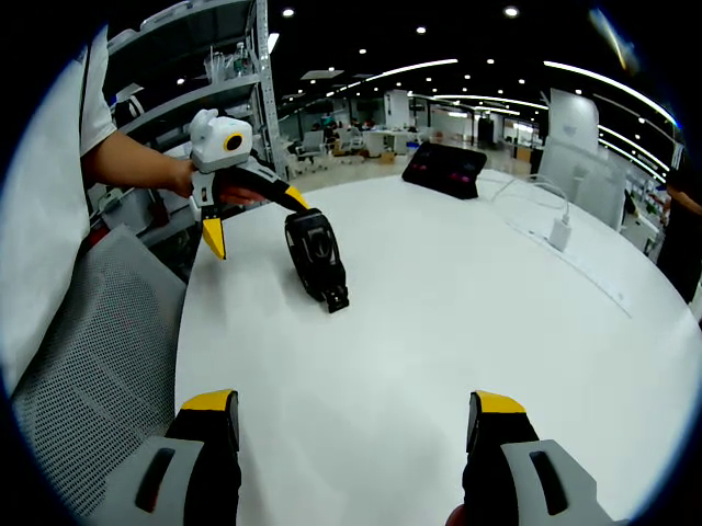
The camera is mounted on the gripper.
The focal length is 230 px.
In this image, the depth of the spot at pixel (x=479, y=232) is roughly 35.7 centimetres.
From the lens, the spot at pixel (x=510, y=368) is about 16.2 centimetres away.
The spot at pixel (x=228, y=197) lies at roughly 28.9 centimetres from the camera.
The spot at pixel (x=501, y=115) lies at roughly 356.4 centimetres from the camera.
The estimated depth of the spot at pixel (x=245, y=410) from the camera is 15.9 centimetres.
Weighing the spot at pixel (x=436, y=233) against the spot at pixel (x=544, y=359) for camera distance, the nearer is the spot at pixel (x=544, y=359).
